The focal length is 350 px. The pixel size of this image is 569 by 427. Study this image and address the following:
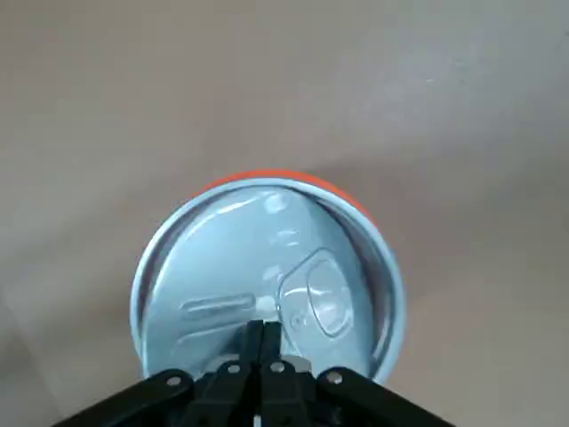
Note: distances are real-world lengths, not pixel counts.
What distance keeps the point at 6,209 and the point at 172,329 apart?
1.182 ft

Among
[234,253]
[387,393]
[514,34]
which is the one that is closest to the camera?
[387,393]

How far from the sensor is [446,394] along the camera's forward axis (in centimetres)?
41.6

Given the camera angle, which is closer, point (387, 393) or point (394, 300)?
point (387, 393)

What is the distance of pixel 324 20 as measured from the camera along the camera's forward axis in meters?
0.39

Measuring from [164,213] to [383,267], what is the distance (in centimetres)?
29.0

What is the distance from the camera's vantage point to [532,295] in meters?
0.41

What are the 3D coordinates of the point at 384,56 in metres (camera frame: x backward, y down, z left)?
(-0.395, -0.183, -0.114)

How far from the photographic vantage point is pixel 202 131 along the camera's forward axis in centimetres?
40.2

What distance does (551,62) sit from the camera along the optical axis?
1.291 feet

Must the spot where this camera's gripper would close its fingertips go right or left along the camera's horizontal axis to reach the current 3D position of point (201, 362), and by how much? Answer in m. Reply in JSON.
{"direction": "left", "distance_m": 0.036}

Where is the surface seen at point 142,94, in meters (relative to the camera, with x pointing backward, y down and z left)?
(-0.400, -0.141, 0.167)

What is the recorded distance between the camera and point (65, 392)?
42.1cm

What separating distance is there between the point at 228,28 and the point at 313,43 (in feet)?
0.33

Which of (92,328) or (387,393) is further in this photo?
(92,328)

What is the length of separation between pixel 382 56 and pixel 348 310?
31.6 cm

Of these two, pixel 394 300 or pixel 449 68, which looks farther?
pixel 449 68

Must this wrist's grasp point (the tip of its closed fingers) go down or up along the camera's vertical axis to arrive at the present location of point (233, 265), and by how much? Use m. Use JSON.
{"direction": "up", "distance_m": 0.026}

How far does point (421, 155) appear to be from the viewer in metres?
0.40

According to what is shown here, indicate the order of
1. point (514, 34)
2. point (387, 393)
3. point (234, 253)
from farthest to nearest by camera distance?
point (514, 34) > point (234, 253) > point (387, 393)

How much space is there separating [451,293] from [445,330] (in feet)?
0.15

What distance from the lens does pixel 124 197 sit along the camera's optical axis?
1.335ft

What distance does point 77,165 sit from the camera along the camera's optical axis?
405 millimetres

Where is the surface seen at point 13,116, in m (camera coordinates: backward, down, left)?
(-0.402, -0.116, 0.320)

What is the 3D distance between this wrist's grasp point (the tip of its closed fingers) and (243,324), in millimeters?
36

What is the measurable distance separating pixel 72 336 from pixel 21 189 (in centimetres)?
18.8

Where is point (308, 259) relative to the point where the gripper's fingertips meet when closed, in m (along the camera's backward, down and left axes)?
(-0.044, -0.029, -0.021)
